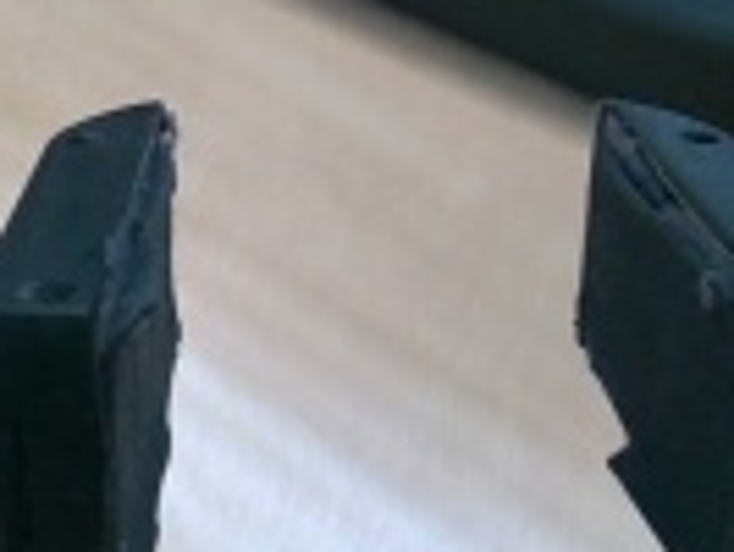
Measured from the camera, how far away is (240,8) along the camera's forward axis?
27.1 cm

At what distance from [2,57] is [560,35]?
0.12 metres

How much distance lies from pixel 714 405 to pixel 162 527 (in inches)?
5.16

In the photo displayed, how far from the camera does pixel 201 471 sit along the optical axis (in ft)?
0.66

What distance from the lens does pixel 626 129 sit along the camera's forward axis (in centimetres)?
9.8

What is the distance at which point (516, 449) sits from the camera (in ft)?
0.67

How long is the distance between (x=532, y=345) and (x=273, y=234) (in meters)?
0.05

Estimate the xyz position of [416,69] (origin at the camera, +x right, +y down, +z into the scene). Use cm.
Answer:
(1.0, -4.5, 25.7)

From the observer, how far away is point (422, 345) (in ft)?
0.71

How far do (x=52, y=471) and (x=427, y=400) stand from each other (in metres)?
0.14

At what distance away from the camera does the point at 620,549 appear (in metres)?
0.19

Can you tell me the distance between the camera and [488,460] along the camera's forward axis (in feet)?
0.66

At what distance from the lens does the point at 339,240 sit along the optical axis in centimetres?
23.0

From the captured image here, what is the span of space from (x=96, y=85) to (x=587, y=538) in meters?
0.14

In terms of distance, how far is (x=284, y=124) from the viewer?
0.814 feet

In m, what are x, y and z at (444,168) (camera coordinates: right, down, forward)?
(0.015, -0.022, 0.240)

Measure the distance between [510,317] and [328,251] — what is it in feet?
0.12

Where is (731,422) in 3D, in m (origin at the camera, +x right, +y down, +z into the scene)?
(0.023, 0.009, 0.080)
